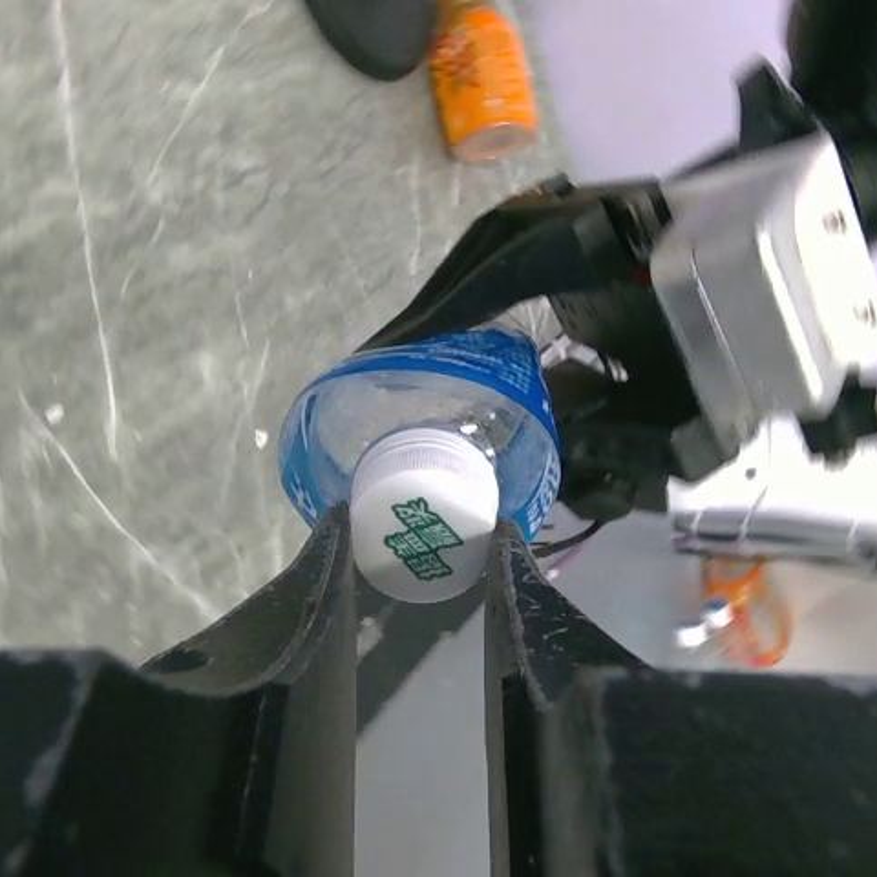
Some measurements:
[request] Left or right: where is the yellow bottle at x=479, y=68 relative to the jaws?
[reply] right
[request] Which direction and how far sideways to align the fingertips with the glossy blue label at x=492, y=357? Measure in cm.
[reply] right by 1.3cm
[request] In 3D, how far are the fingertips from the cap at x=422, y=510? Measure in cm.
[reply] 0.8cm
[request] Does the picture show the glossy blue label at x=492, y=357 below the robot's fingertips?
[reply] no
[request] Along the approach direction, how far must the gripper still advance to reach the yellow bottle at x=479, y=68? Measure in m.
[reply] 0.424m
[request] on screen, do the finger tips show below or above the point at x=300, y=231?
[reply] below
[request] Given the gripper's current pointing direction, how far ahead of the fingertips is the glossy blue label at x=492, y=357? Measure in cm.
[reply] 5.9cm
